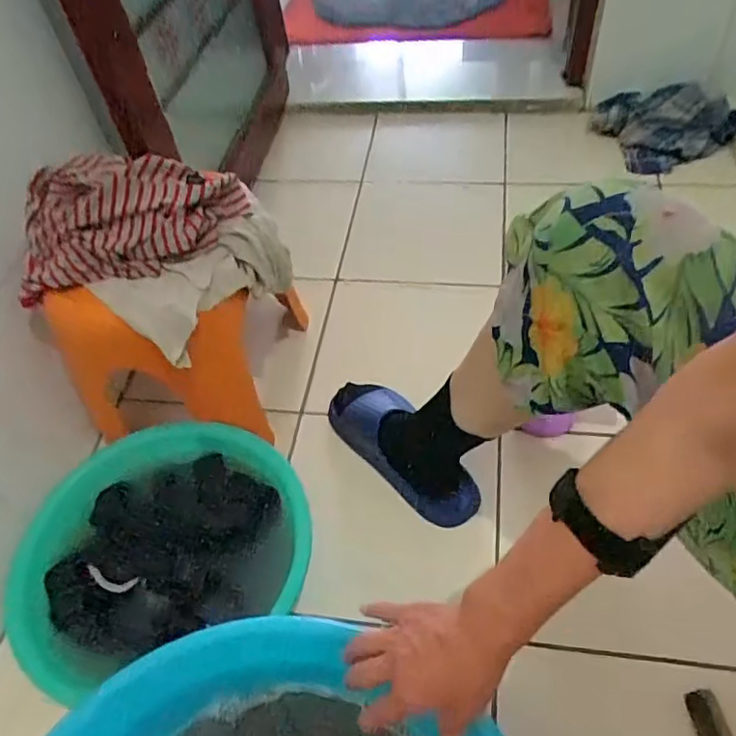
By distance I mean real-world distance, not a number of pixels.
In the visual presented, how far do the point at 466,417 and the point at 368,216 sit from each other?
777 millimetres

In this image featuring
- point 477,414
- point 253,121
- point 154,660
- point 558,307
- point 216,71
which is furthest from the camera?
point 253,121

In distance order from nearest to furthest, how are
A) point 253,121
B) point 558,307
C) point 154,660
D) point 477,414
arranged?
point 558,307 < point 154,660 < point 477,414 < point 253,121

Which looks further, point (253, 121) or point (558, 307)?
point (253, 121)

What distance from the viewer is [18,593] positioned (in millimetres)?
668

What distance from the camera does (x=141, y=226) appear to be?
68.3cm

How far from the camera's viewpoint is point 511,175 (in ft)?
3.754

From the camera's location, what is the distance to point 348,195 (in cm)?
125.7

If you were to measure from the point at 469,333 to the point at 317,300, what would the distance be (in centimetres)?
28.3

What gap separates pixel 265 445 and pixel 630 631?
18.90 inches

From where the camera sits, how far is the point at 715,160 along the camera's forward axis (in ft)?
3.694

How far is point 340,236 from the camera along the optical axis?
1.384 metres

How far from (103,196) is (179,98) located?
52.3 centimetres

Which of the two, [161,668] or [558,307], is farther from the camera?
[161,668]

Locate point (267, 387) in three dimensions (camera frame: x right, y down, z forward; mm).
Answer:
(-176, 35, 1044)

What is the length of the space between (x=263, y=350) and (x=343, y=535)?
393 mm

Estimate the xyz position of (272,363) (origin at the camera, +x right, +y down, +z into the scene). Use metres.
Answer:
(-0.164, -0.007, 1.022)

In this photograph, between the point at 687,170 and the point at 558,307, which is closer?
the point at 558,307

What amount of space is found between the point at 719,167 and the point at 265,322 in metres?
0.887

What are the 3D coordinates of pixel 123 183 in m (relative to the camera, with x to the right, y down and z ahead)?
(-0.277, -0.208, 0.691)

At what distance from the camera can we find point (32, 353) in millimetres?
773

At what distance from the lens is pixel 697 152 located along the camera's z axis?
1153 millimetres

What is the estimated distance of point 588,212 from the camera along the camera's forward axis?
0.423 meters
